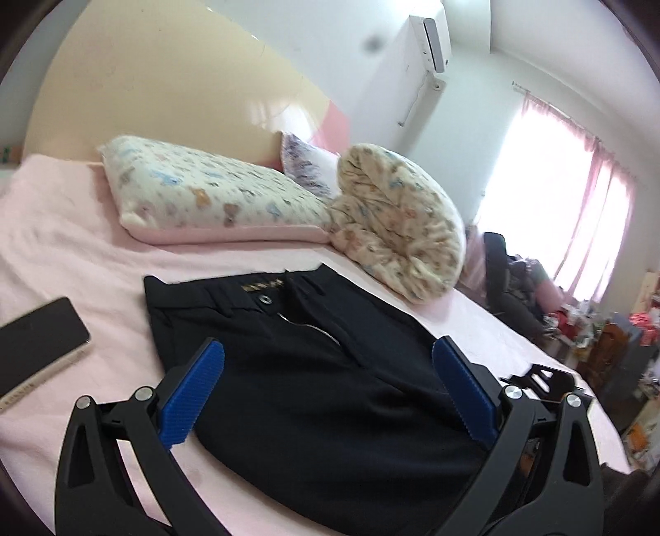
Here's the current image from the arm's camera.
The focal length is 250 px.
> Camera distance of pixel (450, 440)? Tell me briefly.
Roughly 22.4 cm.
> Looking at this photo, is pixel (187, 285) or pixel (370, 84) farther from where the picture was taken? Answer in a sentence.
Pixel (370, 84) is deeper.
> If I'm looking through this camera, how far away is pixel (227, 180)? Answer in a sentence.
That's 45.4 cm.
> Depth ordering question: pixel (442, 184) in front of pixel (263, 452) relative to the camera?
No
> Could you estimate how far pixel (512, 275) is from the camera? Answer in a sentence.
I'd estimate 134.5 cm.
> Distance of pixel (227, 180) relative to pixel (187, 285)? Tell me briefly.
Best guess: 28.2 cm.
